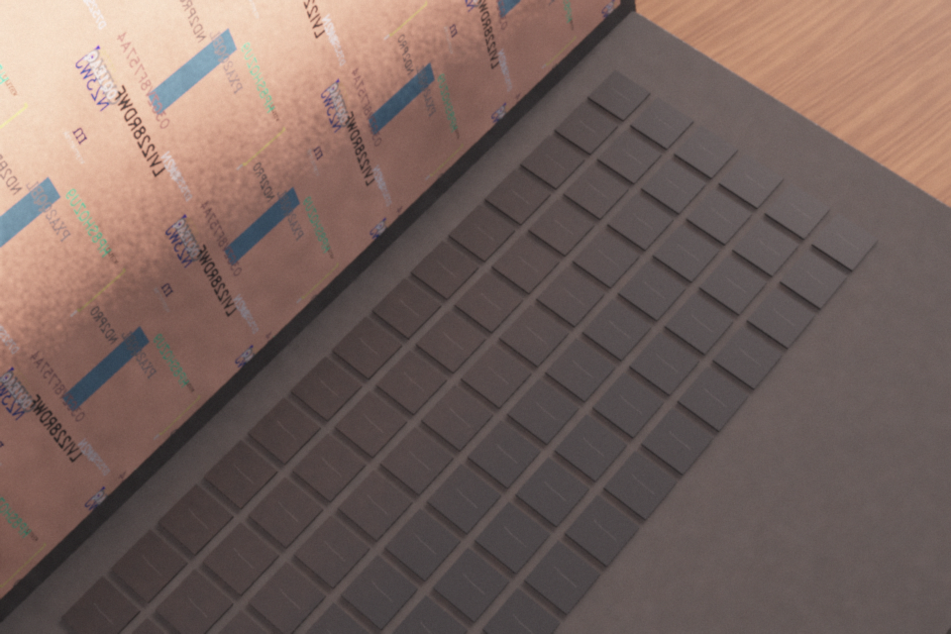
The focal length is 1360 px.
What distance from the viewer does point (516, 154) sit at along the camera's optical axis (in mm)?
474

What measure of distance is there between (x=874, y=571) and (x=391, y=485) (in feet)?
0.477

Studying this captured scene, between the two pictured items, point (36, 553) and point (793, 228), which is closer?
point (36, 553)

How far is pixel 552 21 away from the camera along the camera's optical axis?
1.535 ft

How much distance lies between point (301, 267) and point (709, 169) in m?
0.147

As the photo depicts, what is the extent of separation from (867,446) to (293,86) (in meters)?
0.205

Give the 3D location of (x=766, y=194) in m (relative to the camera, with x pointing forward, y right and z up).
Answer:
(0.465, 0.099, 0.042)

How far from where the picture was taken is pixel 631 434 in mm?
422

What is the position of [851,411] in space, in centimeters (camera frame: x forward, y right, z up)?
(42.7, 11.8, -3.0)

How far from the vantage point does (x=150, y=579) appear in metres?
0.399

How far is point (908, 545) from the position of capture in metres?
0.406

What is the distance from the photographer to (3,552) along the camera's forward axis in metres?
0.381

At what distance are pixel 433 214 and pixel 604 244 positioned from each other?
0.059 meters

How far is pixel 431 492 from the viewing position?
0.414 metres

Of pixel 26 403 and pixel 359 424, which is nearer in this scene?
pixel 26 403

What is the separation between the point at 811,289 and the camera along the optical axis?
447 mm

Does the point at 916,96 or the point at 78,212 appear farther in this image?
the point at 916,96
